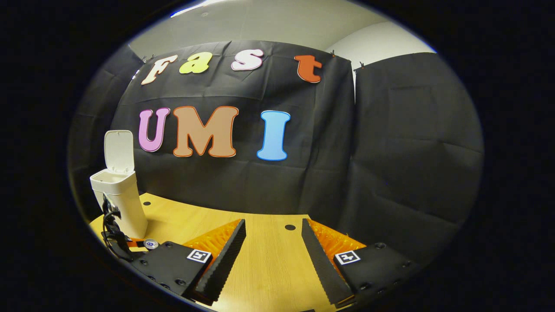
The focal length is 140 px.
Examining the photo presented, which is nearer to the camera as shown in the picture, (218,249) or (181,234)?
(218,249)

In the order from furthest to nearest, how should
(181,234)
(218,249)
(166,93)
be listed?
(166,93) > (181,234) > (218,249)

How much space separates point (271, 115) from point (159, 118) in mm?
684

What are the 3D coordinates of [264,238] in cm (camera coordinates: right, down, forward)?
(-3.2, 34.0, 55.2)

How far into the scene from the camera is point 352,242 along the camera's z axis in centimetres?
8.8

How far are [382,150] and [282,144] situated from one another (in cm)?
51.8

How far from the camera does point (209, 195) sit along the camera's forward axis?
732 millimetres

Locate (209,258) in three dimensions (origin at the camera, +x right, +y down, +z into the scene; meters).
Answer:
(-0.039, 0.064, 0.066)

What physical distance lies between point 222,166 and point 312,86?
71.8 centimetres

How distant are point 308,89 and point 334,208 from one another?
0.81 m

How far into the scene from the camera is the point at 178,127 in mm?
641

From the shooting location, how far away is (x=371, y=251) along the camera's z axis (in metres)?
0.06

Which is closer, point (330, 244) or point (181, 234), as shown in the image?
point (330, 244)

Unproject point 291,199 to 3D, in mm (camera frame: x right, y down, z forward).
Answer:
(105, 190, 766)

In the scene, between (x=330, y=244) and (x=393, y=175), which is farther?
(x=393, y=175)

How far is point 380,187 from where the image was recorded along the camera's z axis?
546 millimetres

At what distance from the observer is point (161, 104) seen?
0.60 metres

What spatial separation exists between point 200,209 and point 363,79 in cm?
136.8

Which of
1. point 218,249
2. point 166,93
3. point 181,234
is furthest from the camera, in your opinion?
point 166,93

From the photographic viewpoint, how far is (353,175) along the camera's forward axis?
71.8 centimetres

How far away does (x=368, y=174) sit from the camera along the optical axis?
0.62 metres

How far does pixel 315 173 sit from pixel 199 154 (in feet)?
2.05

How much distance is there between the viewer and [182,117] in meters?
0.63
